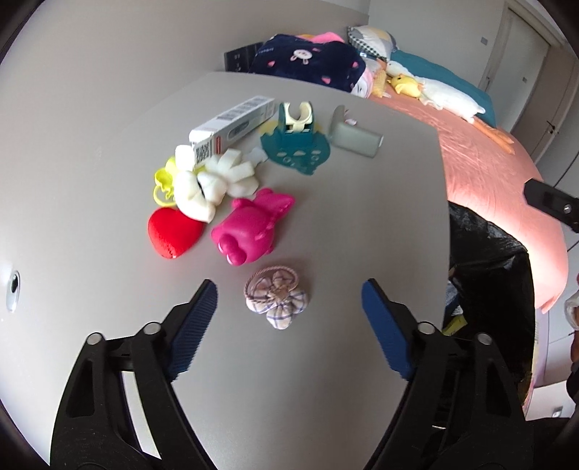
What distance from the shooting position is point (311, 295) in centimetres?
15.5

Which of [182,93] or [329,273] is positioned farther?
[182,93]

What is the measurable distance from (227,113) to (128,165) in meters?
0.145

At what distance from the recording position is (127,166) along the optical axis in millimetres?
219

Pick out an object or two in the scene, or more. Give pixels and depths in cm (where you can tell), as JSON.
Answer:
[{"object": "small plaid fabric pouch", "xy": [277, 303], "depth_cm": 13.8}, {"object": "teal holder", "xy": [297, 143], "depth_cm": 23.5}, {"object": "red heart", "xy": [174, 233], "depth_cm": 14.9}, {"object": "white carton", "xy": [232, 125], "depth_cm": 19.1}, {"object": "pink plastic toy", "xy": [252, 228], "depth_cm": 13.8}, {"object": "yellow ring toy", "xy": [163, 183]}]

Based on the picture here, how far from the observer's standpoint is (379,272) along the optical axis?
166mm

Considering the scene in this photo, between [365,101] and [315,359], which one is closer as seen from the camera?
[315,359]

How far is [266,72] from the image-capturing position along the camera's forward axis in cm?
45.6

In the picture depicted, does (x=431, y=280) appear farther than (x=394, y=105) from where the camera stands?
No

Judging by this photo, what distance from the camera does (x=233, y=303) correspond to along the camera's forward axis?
0.148 metres

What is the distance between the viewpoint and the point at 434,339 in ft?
0.198

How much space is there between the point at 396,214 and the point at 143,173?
0.278 metres

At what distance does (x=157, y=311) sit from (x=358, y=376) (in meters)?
0.152

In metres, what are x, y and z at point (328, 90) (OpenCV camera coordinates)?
(0.067, -0.251, 0.340)

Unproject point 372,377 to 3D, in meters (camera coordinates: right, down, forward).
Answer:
(0.057, 0.103, 0.123)

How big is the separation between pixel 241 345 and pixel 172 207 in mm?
119

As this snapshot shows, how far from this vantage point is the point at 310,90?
334 millimetres

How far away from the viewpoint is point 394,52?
3.965 feet
